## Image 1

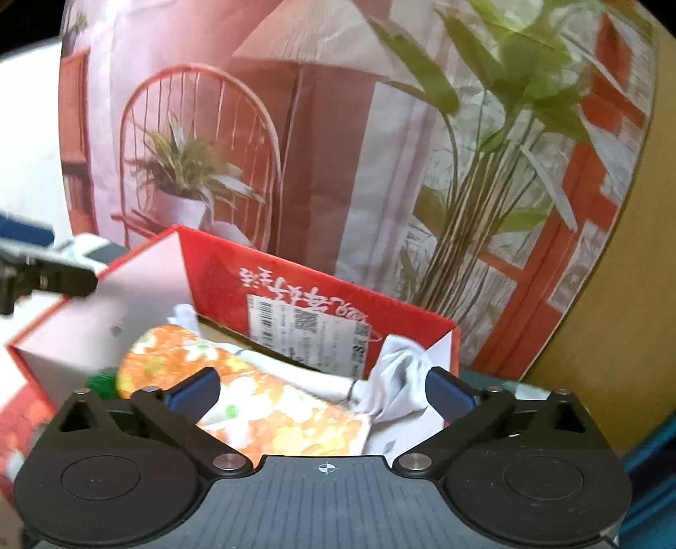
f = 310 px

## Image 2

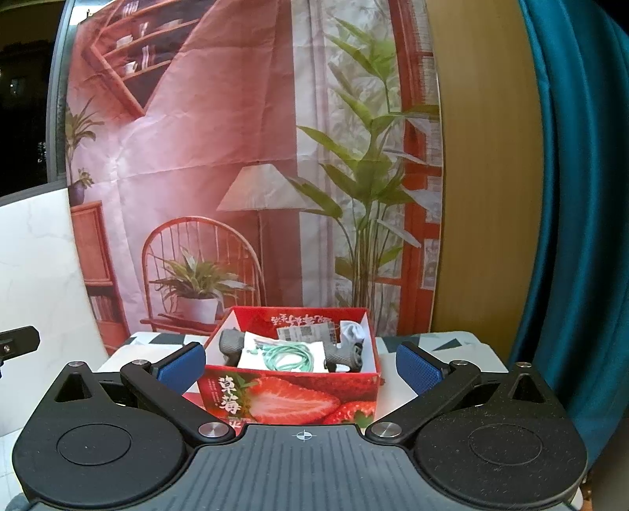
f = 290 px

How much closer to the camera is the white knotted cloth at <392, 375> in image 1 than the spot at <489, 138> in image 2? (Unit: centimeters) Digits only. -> 39.0
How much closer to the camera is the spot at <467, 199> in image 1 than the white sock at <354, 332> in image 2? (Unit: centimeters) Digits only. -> 19.1
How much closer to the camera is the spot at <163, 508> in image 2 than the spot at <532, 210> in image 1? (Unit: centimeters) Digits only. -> 32.4
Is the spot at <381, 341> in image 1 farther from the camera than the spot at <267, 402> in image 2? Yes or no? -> no
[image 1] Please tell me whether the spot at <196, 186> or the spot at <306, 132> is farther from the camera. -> spot at <196, 186>
